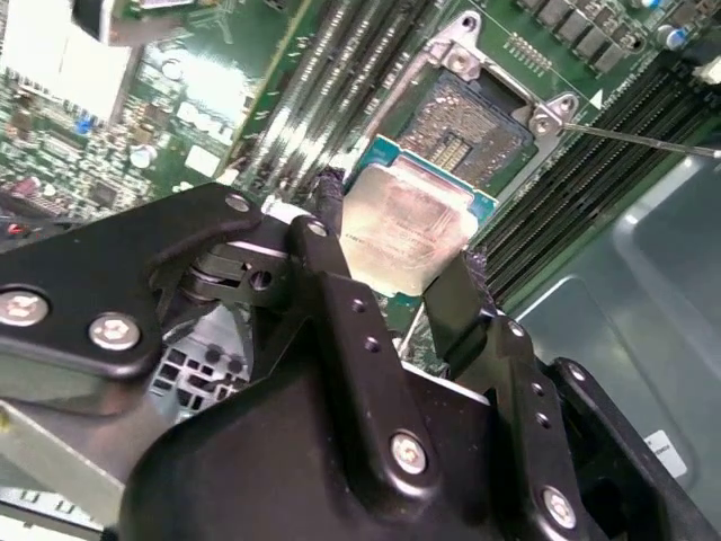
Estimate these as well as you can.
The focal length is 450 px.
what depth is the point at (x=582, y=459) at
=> 9.7 cm
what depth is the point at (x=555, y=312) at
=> 23.1 cm
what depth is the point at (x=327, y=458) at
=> 6.4 cm
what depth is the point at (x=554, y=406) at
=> 9.2 cm
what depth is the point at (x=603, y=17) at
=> 17.2 cm
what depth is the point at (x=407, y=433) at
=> 6.5 cm
